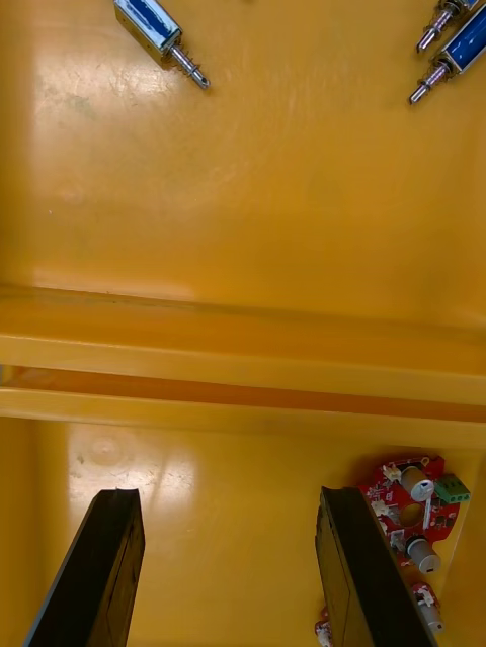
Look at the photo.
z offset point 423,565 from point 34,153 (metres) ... 0.051
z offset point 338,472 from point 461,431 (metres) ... 0.080
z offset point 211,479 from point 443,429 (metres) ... 0.080
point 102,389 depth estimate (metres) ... 0.183
